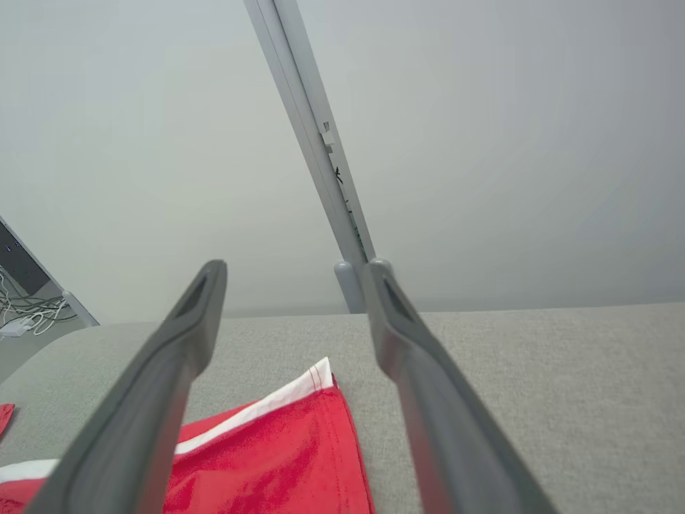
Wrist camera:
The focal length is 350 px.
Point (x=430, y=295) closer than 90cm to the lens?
yes
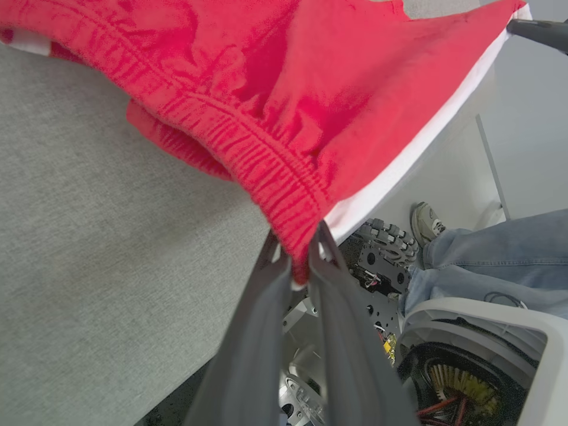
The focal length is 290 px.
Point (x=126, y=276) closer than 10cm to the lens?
no
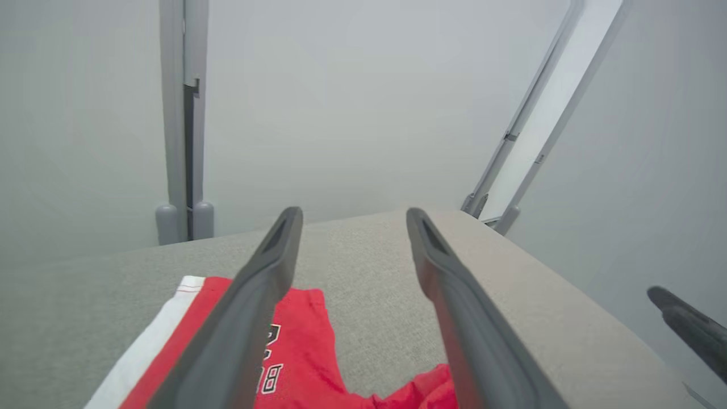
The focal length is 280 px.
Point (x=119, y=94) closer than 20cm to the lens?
no
